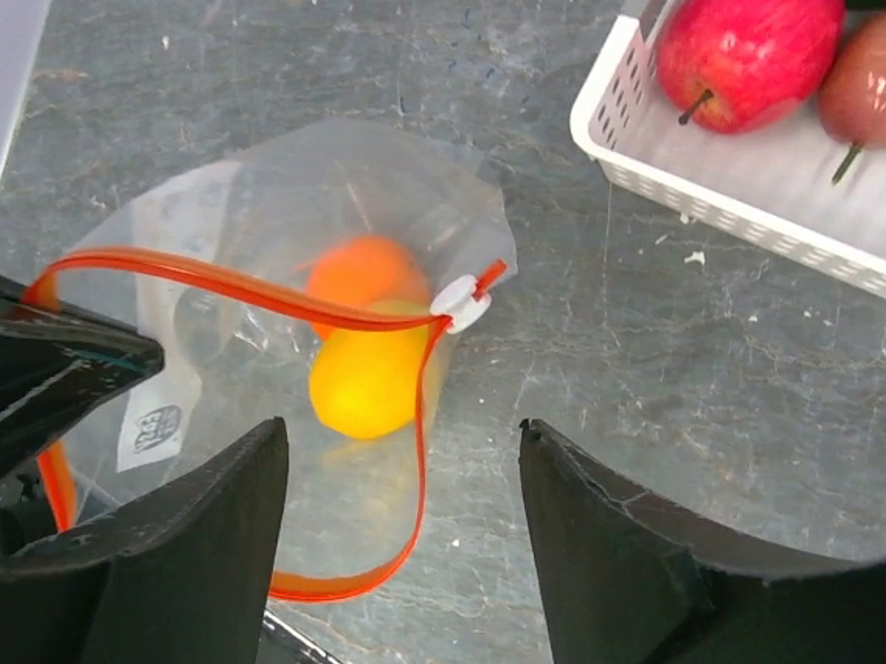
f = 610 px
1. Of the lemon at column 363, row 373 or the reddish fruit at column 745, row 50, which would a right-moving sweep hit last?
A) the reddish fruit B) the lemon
A) the reddish fruit
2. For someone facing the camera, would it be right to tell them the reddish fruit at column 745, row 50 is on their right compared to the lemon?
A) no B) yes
A) no
